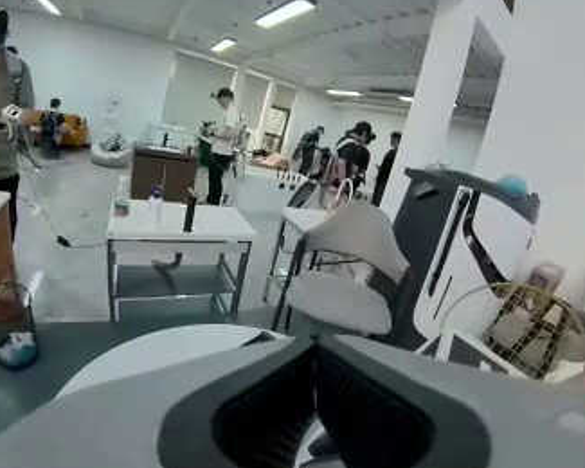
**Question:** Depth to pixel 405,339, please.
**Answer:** 4.5 feet

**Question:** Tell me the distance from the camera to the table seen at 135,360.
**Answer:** 1.2 feet

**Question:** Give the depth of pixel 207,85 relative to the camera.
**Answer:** 17.3 feet

